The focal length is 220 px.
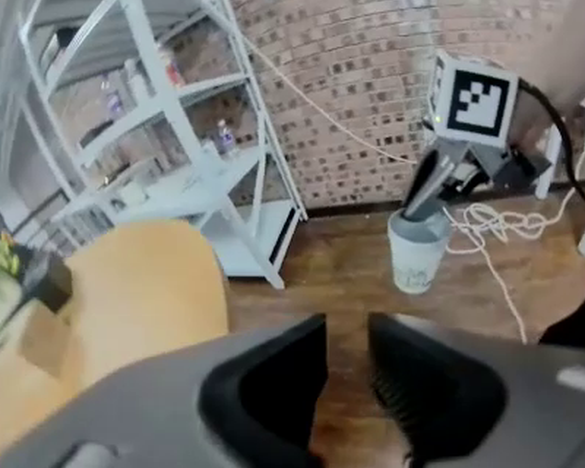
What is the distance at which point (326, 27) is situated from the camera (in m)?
0.714

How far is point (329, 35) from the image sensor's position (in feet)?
2.419

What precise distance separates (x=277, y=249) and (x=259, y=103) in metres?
0.784

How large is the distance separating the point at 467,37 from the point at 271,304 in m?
1.562

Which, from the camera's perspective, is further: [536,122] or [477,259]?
[477,259]

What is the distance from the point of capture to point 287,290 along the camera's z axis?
44.51 inches

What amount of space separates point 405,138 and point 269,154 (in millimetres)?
761

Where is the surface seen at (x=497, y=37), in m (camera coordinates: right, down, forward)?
(0.856, -0.857, 0.463)

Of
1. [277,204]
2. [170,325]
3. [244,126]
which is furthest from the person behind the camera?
[277,204]

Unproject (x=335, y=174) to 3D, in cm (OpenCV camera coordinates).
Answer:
(24.6, -34.6, 123.2)

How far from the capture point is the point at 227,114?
1.153 m

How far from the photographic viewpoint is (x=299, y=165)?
4.139ft

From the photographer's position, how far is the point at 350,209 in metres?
1.355

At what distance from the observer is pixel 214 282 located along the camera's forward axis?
286 mm

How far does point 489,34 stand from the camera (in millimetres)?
474

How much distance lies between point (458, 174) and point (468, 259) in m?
0.942

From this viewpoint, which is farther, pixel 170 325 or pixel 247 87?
pixel 247 87

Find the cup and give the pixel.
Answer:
[416, 253]
